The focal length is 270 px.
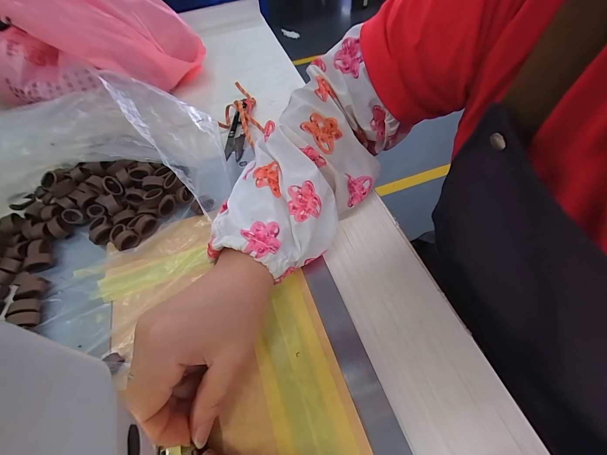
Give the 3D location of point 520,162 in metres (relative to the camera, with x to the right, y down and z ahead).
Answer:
(0.131, -0.039, 0.163)

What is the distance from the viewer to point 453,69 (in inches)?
7.12

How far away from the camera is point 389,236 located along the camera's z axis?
250mm

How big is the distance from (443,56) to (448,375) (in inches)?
8.56

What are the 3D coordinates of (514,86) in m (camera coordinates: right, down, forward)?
(0.124, -0.083, 0.159)

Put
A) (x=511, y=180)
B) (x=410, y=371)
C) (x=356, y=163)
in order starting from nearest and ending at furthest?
(x=511, y=180)
(x=410, y=371)
(x=356, y=163)

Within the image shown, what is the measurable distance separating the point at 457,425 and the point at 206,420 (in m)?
0.157

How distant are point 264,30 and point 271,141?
367mm

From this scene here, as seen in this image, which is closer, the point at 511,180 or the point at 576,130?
the point at 576,130

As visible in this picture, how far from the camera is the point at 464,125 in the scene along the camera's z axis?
20.8 centimetres

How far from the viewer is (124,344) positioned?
20.1 cm

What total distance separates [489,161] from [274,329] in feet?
0.623

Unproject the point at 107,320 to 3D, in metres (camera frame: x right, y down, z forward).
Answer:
(-0.155, 0.074, 0.215)

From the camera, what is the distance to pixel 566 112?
0.142m

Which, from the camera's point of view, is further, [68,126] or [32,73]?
[32,73]

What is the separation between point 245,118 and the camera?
0.333 metres

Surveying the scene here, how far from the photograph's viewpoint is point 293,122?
0.748 ft

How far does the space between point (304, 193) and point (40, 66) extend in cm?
40.1

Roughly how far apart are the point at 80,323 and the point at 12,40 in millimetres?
353

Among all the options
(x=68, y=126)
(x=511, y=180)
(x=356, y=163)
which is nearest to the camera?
(x=511, y=180)

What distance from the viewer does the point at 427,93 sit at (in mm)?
206

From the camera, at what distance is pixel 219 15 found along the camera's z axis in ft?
1.573

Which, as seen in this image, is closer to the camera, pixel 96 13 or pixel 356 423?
pixel 356 423
